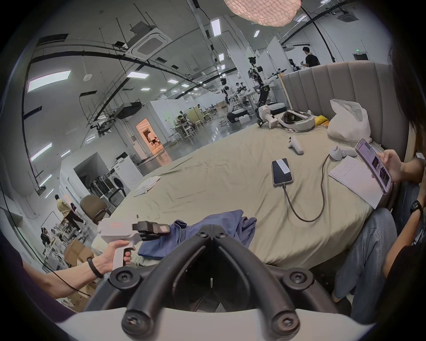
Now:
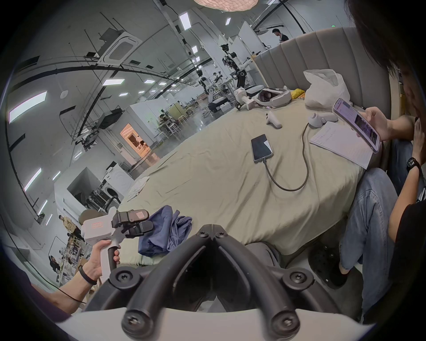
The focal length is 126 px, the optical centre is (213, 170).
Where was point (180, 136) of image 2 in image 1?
[195, 141]
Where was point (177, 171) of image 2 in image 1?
[192, 178]
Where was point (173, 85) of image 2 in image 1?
[195, 89]
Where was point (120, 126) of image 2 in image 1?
[137, 119]
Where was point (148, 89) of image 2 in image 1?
[170, 88]
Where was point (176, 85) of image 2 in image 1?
[198, 89]
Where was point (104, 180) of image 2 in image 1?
[113, 169]
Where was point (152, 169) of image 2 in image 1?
[164, 169]
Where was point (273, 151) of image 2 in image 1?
[294, 178]
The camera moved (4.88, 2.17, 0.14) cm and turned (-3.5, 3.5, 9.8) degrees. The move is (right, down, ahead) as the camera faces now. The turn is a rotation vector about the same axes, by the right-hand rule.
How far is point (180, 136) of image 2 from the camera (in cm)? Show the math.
Match in image 1: (195, 141)
Lens distortion: small
Without the rotation = (195, 141) rotated by (3.5, -3.5, -9.8) degrees = (181, 137)
Disparity in x = 181 − 180 = 1 px, too small to triangulate
Depth by eye ≈ 444.3 cm
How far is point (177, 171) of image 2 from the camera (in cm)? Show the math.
Match in image 1: (192, 178)
Lens distortion: small
Without the rotation = (192, 178) rotated by (3.5, -3.5, -9.8) degrees = (185, 175)
Disparity in x = 185 − 177 = 8 px, too small to triangulate
Depth by eye ≈ 74.9 cm
